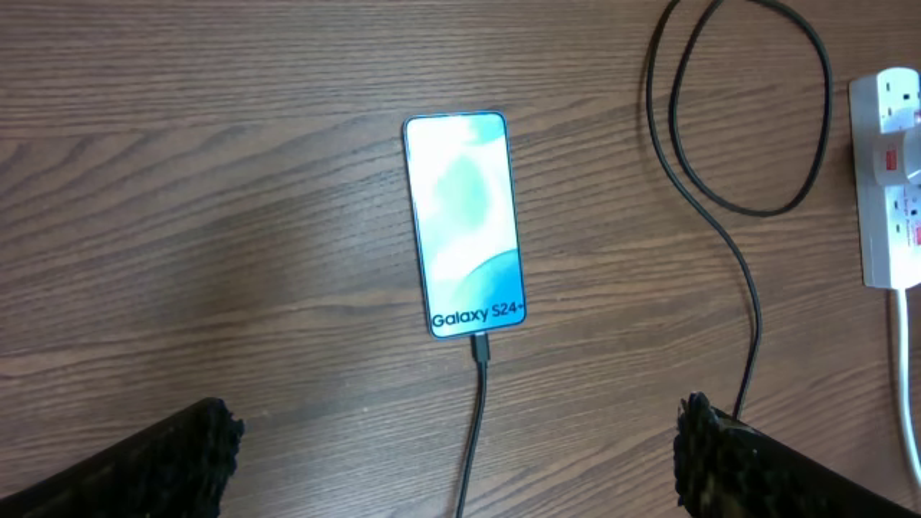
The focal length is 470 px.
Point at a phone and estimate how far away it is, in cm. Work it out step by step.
Location: (458, 158)
Endpoints: (453, 113), (477, 331)
Apparent span = √((477 − 453)² + (331 − 113)²) = 219 px
Physical span ≈ 15.7 cm
Distance from the camera = focal length × physical span / apparent span = 470 × 15.7 / 219 = 33.7 cm
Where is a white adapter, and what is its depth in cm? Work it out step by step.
Location: (884, 92)
Endpoints: (885, 71), (885, 287)
Apparent span = 287 − 71 = 216 px
Physical span ≈ 20.1 cm
Distance from the camera = focal length × physical span / apparent span = 470 × 20.1 / 216 = 43.7 cm
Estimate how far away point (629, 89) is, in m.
0.378
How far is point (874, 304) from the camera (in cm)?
47.1
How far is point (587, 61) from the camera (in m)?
0.366
